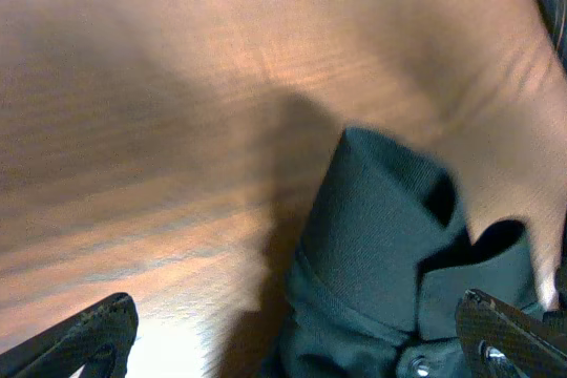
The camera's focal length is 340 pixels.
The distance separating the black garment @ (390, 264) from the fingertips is 2.7 in.
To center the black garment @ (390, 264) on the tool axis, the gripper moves 1.6 in to the right and 0.9 in down.
